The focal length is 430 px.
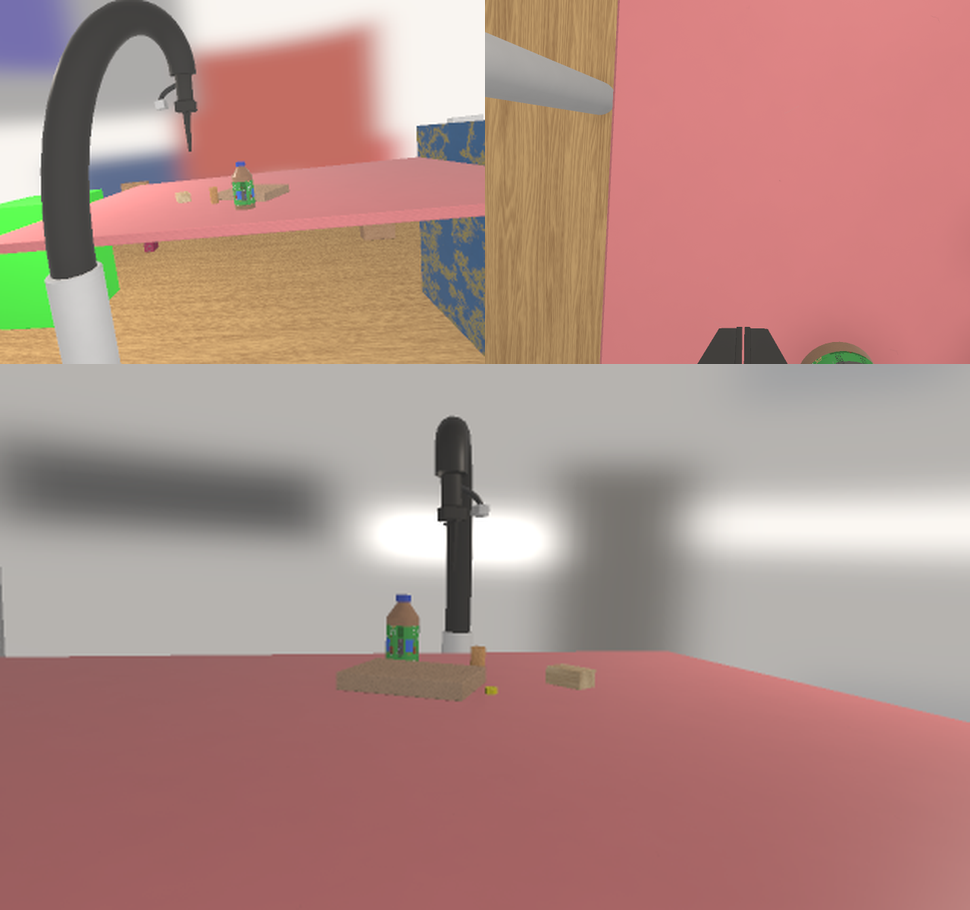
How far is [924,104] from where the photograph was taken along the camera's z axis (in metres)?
0.316

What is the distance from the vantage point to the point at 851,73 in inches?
12.37

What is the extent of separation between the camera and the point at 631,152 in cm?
32.3

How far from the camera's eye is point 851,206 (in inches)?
12.79

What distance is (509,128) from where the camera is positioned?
119.0 cm

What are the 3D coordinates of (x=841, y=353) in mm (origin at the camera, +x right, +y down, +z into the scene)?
(86, 130, 318)

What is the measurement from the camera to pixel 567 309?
48.91 inches

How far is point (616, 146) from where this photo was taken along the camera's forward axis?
1.057 feet

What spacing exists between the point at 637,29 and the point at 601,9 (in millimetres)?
947

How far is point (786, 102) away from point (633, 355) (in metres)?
0.230

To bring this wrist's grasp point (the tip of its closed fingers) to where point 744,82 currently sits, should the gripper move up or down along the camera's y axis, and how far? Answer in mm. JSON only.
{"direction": "up", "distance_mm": 120}

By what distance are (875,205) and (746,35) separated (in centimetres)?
16.1

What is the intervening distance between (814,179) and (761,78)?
0.281 ft

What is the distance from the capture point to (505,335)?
4.108 ft

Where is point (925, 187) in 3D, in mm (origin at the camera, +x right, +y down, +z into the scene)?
(154, 4, 322)

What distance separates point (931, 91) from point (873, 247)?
0.416 ft

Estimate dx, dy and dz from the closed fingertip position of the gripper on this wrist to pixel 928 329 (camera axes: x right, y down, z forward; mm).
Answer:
(157, 72, 205)

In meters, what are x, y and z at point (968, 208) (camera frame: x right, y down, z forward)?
(0.189, 0.021, 0.324)

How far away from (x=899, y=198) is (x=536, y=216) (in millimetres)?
1113

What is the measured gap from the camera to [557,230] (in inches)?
47.95
